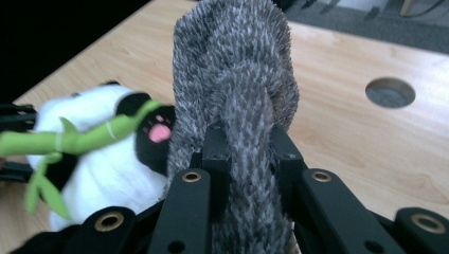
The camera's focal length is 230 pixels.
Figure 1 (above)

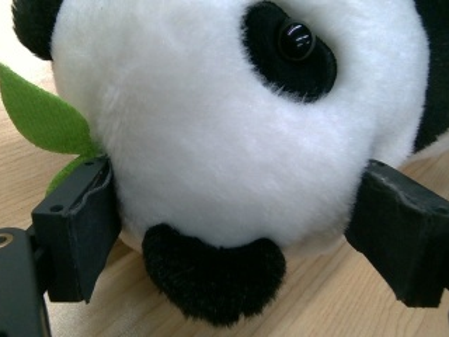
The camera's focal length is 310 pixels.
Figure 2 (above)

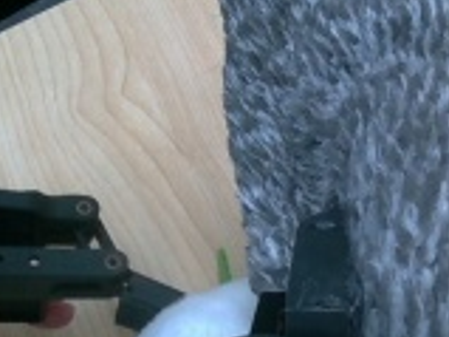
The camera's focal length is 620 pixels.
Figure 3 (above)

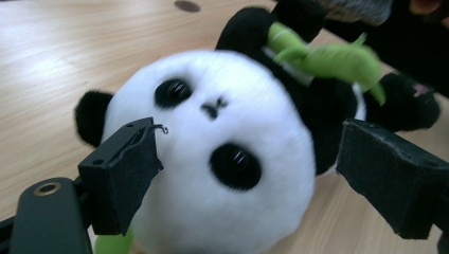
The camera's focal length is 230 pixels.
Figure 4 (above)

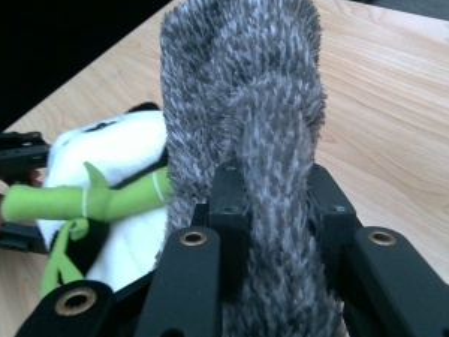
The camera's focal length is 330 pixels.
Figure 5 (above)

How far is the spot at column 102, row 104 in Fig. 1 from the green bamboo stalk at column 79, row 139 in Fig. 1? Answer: Approx. 4.9cm
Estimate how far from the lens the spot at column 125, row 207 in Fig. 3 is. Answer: Approx. 31.0cm
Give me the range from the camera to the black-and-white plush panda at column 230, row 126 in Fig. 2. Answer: Approx. 8.4cm
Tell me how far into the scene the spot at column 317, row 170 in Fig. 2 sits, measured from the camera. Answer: Approx. 8.8cm
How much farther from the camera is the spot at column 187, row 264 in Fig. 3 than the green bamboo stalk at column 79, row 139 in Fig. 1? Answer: 10.3cm
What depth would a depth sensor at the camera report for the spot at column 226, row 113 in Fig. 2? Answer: Approx. 8.4cm
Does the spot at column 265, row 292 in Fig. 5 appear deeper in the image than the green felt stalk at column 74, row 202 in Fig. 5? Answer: No
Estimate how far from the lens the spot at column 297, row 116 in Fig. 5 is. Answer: Approx. 8.6cm
